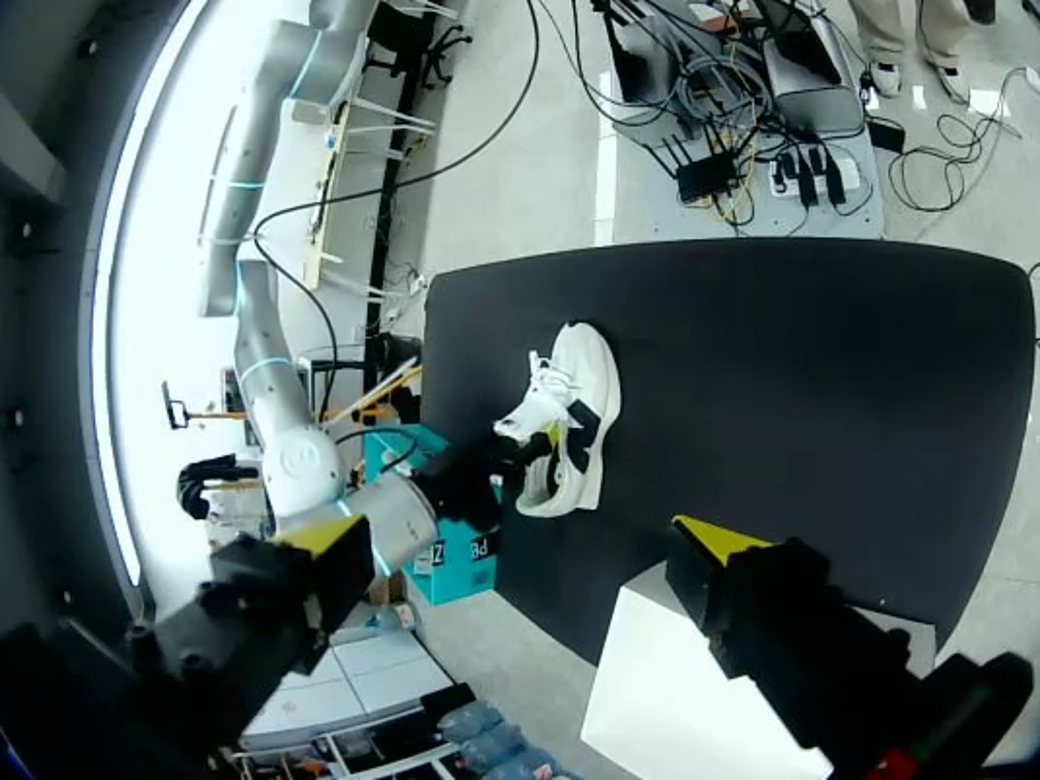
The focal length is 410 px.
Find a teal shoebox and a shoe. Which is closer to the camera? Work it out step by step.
Teal shoebox: at (455, 568), depth ~ 75.4 cm
Shoe: at (572, 403), depth ~ 56.0 cm
Comparison: 56.0 < 75.4
Answer: shoe
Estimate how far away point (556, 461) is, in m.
0.626
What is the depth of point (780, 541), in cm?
37.9
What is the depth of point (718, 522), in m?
0.446
